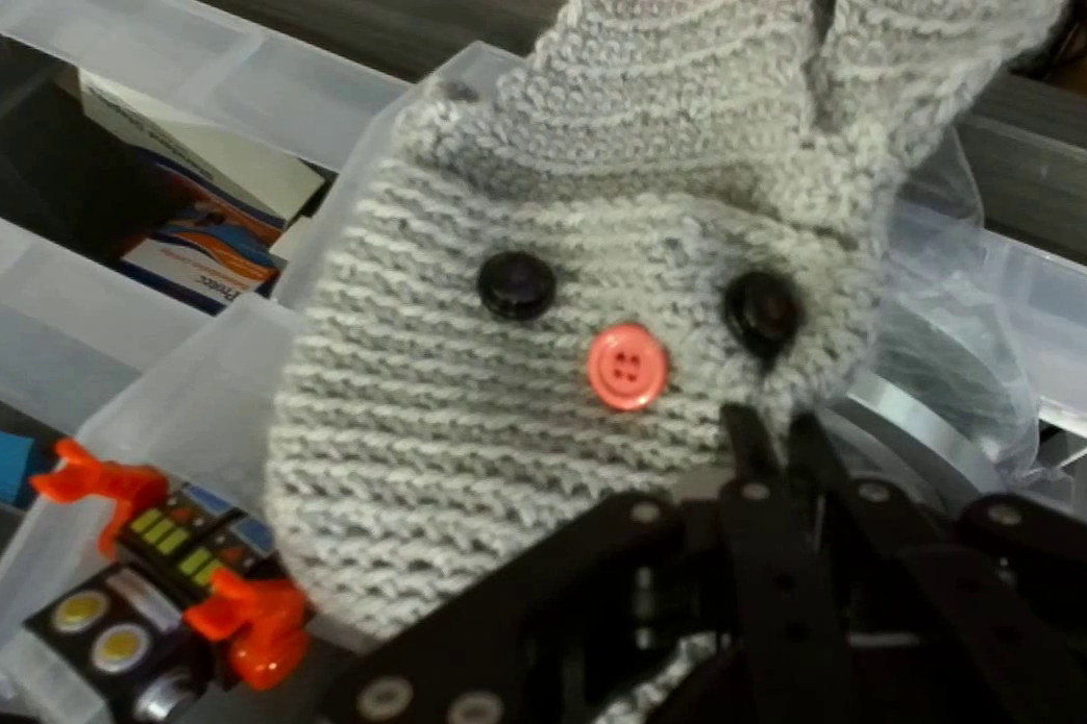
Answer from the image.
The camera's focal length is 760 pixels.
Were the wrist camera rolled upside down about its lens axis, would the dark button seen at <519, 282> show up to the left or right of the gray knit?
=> Right.
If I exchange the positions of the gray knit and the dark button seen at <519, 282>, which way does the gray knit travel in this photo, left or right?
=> Left.
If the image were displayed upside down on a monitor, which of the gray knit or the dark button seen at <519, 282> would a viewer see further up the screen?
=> The dark button.
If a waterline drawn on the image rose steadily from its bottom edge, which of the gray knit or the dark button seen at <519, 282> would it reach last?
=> The gray knit.
